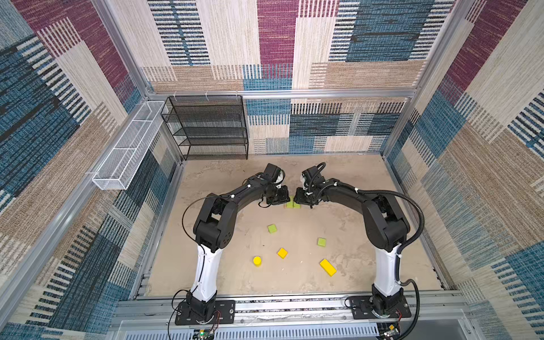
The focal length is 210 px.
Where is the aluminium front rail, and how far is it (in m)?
(445, 316), 0.739 m
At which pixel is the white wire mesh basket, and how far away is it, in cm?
(122, 159), 75.3 cm
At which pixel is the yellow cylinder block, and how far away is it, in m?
(257, 261), 0.835 m
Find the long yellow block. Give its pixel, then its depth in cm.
(325, 264), 84.6 cm
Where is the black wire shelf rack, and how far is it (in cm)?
(203, 128), 112.6 cm
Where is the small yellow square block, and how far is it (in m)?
(282, 253), 0.873 m
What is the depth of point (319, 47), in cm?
82.2
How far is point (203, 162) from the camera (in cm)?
121.3
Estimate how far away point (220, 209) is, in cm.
60.1
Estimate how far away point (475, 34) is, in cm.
69.7
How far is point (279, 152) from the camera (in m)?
1.261
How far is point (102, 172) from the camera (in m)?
0.672
